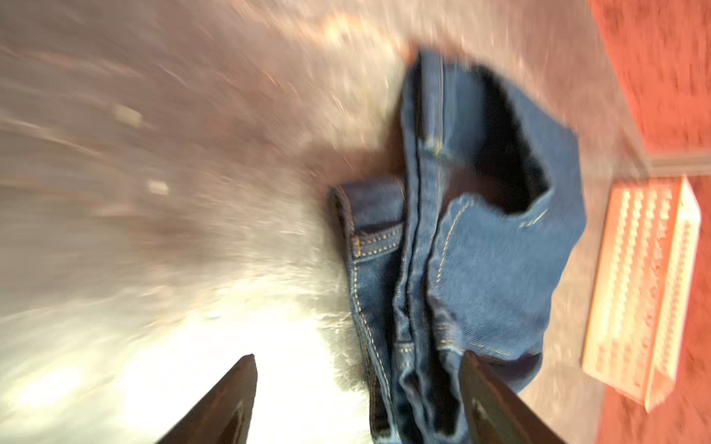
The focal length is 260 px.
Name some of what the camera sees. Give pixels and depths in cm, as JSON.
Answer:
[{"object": "pink perforated basket", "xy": [638, 294], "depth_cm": 40.8}]

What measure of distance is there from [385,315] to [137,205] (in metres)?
0.131

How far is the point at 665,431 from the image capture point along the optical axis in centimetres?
53.1

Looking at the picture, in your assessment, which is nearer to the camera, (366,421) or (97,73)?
(97,73)

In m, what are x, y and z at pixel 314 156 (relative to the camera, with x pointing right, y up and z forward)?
(-0.025, 0.037, 0.157)

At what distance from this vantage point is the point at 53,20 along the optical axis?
9.7cm

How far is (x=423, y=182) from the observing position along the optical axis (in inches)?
6.22

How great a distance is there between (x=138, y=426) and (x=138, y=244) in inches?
3.17

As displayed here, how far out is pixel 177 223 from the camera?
4.87 inches

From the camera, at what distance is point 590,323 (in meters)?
0.448

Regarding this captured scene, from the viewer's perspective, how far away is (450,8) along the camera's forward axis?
0.678 feet

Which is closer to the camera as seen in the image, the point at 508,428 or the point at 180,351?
the point at 508,428

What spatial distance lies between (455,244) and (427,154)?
0.058 m

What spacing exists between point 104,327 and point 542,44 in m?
0.434

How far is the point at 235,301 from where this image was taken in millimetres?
141

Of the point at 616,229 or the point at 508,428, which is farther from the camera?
the point at 616,229

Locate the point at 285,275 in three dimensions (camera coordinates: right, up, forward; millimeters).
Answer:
(-41, -30, 154)

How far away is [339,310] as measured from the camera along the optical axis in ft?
0.579
